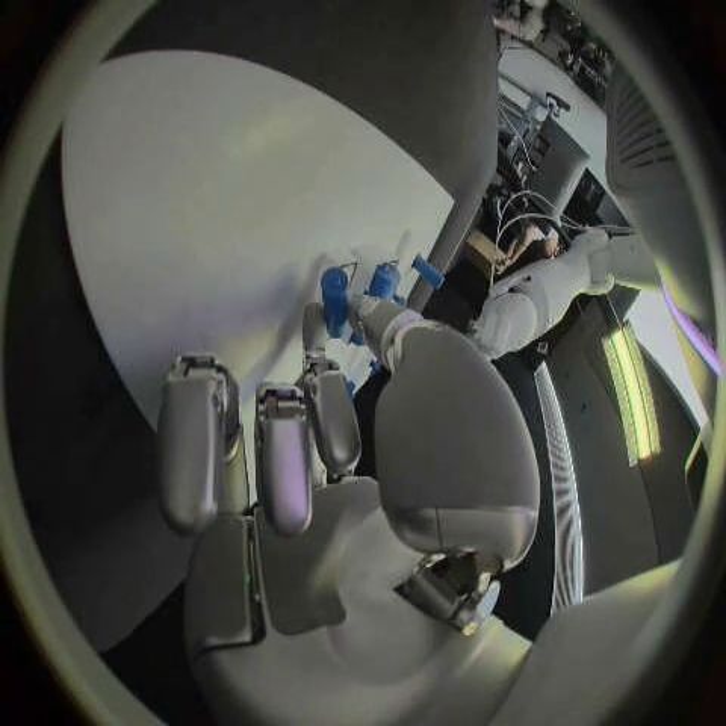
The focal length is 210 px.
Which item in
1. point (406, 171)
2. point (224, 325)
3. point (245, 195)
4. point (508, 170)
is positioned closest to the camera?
point (245, 195)

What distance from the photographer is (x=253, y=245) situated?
0.075m

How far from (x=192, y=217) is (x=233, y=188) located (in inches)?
0.65

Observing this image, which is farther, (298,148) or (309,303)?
(309,303)

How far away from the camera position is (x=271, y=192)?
0.221ft

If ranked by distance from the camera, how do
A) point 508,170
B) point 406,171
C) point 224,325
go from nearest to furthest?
point 224,325 < point 406,171 < point 508,170

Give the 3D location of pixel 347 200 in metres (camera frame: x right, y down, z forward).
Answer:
(-0.007, -0.074, 0.104)

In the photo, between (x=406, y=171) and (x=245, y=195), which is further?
(x=406, y=171)

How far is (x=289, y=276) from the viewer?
103 mm

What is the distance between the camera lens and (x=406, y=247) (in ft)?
0.702

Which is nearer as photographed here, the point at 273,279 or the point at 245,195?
the point at 245,195

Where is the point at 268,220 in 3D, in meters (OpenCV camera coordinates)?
(-0.038, -0.048, 0.074)

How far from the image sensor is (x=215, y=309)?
75 millimetres

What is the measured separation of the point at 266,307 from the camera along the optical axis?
10.2 centimetres

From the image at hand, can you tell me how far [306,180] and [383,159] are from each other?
0.197ft

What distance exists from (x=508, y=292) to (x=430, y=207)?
23.2cm

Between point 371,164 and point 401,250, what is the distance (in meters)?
0.116

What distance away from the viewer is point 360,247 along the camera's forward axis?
0.143 m

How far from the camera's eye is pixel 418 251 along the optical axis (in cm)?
25.9

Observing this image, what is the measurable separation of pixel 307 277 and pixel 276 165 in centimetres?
5.9

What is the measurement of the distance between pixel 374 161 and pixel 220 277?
99 mm

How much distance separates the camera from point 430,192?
0.183m

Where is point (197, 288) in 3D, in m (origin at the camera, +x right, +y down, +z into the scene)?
(-0.063, -0.023, 0.063)
